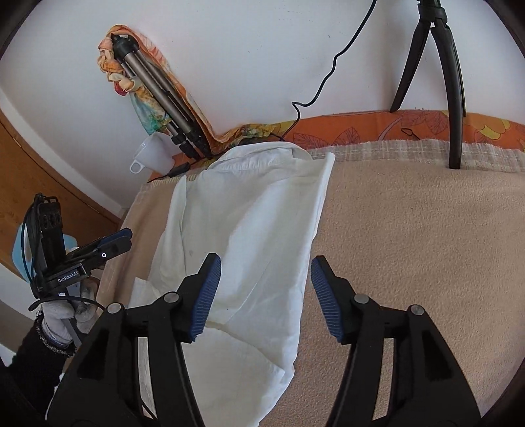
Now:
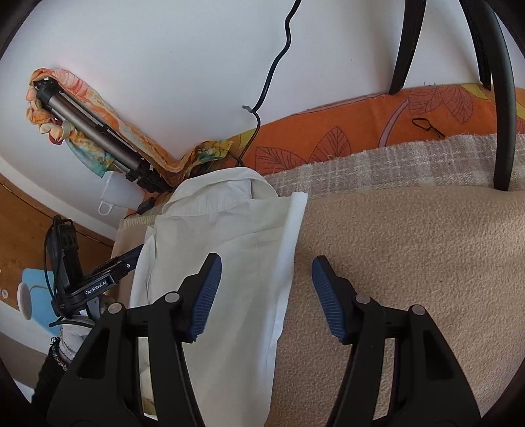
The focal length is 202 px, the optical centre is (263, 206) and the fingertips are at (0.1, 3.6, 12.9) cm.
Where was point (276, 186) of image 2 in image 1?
[311, 155]
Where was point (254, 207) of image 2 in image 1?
[298, 163]
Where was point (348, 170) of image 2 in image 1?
[357, 151]
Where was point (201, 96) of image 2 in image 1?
[260, 89]
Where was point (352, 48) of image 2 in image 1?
[370, 79]
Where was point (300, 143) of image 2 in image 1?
[326, 133]
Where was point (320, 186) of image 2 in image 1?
[339, 158]
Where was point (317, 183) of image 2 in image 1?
[338, 156]
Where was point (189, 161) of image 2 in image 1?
[233, 136]
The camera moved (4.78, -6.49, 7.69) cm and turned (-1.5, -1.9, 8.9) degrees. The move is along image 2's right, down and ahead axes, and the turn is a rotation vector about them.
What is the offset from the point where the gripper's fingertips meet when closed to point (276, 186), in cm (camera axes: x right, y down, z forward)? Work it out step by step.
In image 1: (311, 155)
Lens distortion: too large to triangulate
Estimated depth ≈ 17.5 cm
Right of the camera = (x - centre x) · depth / focal length = (276 - 263) · 17.5 / 202 = 1.1 cm
Down from the camera = (y - centre y) · depth / focal length = (186 - 206) · 17.5 / 202 = -1.7 cm
From the fingertips = (right, down, depth) - fingertips = (1.1, -1.7, 17.5) - (0.1, 3.6, 12.9) = (1.0, -5.3, 4.6) cm
Would closing now pinch that exact spot? no
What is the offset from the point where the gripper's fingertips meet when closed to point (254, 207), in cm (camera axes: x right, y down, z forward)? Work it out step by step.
In image 1: (298, 163)
Lens distortion: small
Corrected for the turn = (298, 163) rotated by (1.5, 1.9, -8.9) degrees = (298, 152)
Disparity in y = 152 - 207 = -55 px
Pixels from centre = 152 - 206 = -54 px
Depth = (focal length · move down - pixels from centre · move ahead) / disparity = (202 · (-6.49) - (-54) · 7.69) / (-55) = (-1310.98 - (-415.26)) / (-55) = -895.72 / (-55) = 16.3 cm
Right of the camera = (x - centre x) · depth / focal length = (254 - 263) · 16.3 / 202 = -0.7 cm
Down from the camera = (y - centre y) · depth / focal length = (207 - 206) · 16.3 / 202 = 0.1 cm
From the fingertips = (right, down, depth) - fingertips = (-0.7, 0.1, 16.3) - (0.1, 3.6, 12.9) = (-0.8, -3.5, 3.4) cm
Would closing now pinch that exact spot? no
